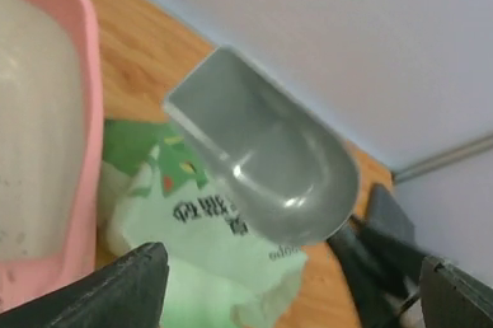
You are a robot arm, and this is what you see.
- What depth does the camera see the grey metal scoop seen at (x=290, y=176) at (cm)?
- 34.4 cm.
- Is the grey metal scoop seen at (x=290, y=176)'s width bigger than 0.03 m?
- Yes.
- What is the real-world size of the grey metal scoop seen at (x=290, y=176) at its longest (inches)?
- around 5.4 in
